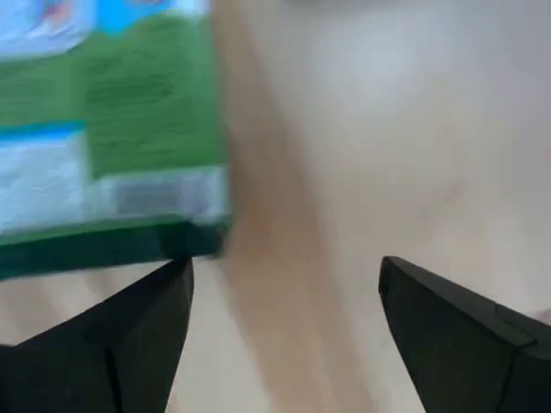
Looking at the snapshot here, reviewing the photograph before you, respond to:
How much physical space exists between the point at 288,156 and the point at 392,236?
0.144ft

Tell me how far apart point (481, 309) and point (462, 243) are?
0.190ft

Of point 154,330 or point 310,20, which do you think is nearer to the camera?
point 154,330

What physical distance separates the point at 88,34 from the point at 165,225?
4.8cm

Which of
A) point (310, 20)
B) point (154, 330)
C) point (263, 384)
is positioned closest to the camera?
point (154, 330)

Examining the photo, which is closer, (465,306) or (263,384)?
(465,306)

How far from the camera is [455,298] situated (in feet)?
0.26

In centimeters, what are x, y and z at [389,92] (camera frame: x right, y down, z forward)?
(3.6, -3.6, 11.8)

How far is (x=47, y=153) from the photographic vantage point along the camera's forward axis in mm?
87

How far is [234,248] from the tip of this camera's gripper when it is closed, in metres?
0.02

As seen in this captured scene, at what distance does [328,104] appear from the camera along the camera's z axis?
0.388 feet

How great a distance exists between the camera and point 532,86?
12.0 cm

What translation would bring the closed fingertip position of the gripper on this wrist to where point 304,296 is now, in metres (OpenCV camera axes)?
(0.005, 0.012, 0.019)

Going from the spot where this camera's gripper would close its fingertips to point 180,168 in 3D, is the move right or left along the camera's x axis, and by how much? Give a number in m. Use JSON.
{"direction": "left", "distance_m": 0.028}

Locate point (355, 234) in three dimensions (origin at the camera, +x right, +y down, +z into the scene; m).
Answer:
(0.026, 0.009, 0.126)

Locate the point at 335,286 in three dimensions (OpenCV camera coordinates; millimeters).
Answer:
(20, 27, 129)

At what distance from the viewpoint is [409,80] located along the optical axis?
11.8 centimetres

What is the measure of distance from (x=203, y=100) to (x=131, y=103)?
0.057 feet

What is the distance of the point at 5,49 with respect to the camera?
0.08 m

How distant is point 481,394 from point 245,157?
0.282 ft

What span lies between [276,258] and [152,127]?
0.06 m

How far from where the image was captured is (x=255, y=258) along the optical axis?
4.95 inches

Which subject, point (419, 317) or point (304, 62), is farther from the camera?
point (304, 62)

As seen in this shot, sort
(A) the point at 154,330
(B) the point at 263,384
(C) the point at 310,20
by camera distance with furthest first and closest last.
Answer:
(B) the point at 263,384 > (C) the point at 310,20 > (A) the point at 154,330

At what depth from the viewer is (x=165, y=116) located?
89mm

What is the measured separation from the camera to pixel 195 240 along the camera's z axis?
3.60 inches

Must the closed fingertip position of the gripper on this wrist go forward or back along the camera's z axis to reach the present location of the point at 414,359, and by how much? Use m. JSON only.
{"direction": "back", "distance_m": 0.020}
